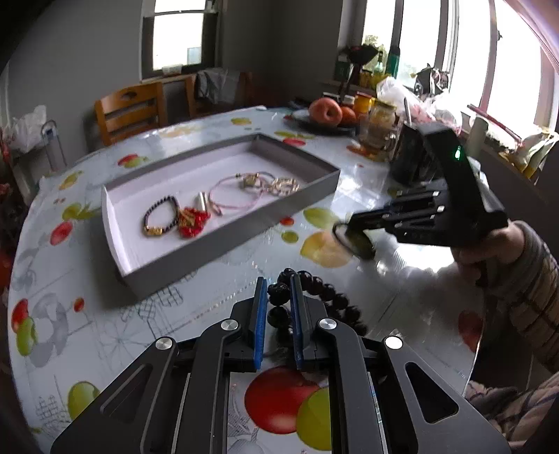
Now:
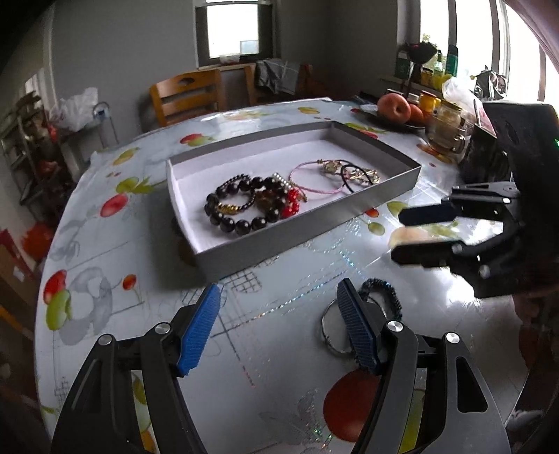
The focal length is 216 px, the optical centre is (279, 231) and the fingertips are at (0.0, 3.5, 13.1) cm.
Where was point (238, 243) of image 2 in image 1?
[158, 262]
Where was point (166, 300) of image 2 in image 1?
[108, 318]
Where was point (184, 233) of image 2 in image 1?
[114, 258]
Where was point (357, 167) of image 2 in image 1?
[276, 178]
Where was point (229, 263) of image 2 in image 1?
[153, 281]
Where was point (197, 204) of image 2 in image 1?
[129, 228]
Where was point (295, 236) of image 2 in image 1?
[210, 251]
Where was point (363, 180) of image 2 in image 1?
[280, 191]
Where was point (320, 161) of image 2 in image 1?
[238, 176]
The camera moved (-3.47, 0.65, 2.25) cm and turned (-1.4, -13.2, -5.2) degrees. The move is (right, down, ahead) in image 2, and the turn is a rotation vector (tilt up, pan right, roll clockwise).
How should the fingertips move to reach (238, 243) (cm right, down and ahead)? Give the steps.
In image 1: (158, 262)
Lens distortion: too large to triangulate
Depth by eye ≈ 14.7 cm
Right of the camera = (x - centre x) * depth / focal length = (238 - 279) * 14.7 / 216 = -2.8 cm
Down from the camera = (y - centre y) * depth / focal length = (243 - 231) * 14.7 / 216 = 0.8 cm
From the fingertips = (right, down, depth) - fingertips = (-2.8, 0.8, 14.7) - (0.0, 3.5, 13.1) = (-2.8, -2.7, 1.6) cm
Would the fingertips close on that exact spot? no
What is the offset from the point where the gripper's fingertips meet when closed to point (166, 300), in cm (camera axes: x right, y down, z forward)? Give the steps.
In image 1: (108, 318)
Lens distortion: too large to triangulate
Depth by eye ≈ 15.1 cm
Right of the camera ≈ -9.2 cm
Down from the camera ≈ 5.7 cm
From the fingertips = (right, down, depth) - fingertips = (-9.2, 5.7, 15.1) - (0.0, 3.5, 13.1) = (-9.2, 2.2, 2.0) cm
Would the fingertips close on that exact spot? no
